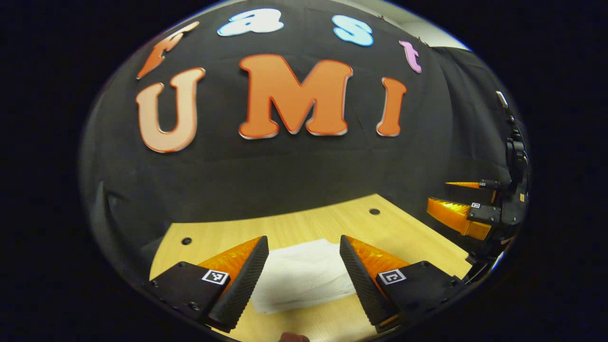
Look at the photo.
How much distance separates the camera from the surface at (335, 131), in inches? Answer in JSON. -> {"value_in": 18.5}
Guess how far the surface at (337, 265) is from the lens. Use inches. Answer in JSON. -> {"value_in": 11.1}
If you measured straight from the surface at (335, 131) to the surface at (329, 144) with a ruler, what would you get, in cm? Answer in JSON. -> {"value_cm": 5.6}
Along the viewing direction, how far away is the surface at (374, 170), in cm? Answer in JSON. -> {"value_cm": 59.5}
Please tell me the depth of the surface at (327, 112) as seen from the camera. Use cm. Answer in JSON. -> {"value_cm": 42.8}
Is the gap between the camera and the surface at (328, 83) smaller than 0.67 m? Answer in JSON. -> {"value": true}
